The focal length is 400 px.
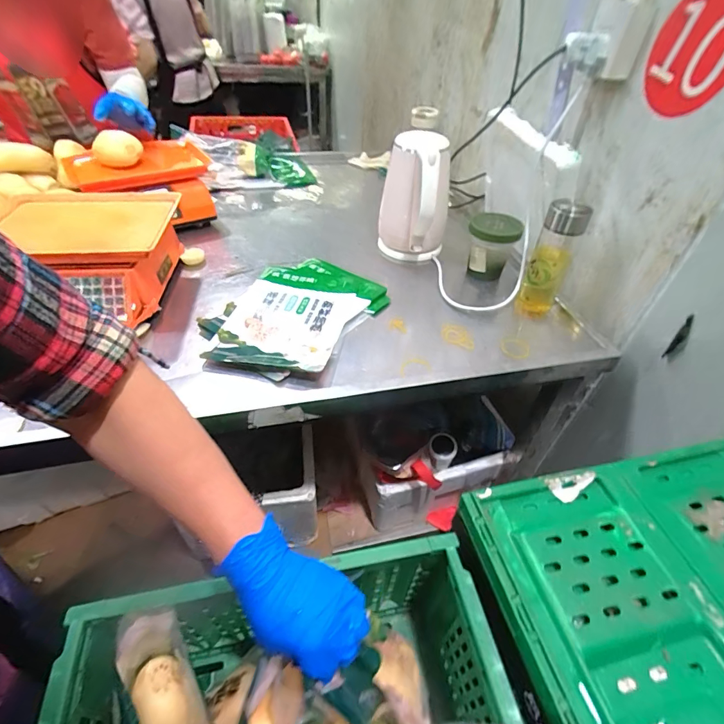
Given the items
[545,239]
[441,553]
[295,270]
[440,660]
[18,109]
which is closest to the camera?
[441,553]

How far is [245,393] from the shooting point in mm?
604

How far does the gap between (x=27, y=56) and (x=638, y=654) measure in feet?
4.51

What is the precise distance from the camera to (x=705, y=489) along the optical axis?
44.9 cm

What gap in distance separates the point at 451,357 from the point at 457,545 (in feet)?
1.02

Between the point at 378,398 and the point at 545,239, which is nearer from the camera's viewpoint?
the point at 378,398

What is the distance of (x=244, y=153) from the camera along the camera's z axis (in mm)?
1071

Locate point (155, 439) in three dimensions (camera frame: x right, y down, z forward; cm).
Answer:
(-16.4, 6.3, 31.3)

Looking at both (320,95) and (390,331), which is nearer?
(390,331)

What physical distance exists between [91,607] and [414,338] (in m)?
0.56

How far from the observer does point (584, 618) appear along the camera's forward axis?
346mm

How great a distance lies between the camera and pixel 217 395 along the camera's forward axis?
607 mm

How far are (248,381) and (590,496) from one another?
1.570ft

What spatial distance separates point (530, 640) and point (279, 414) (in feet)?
1.23

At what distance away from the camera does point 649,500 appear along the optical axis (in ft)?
1.44

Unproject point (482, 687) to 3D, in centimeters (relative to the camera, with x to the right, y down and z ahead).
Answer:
(11.4, 31.0, 35.8)

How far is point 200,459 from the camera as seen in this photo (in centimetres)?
32.9

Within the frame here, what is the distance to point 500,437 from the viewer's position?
93.1cm

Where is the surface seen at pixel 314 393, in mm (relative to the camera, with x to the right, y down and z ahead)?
(-69, 48, 576)

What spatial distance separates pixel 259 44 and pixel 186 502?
2366 millimetres

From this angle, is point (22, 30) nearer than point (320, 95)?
Yes

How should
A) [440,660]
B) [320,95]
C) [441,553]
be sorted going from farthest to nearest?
[320,95], [440,660], [441,553]

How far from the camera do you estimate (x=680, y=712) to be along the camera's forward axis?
30.3 centimetres
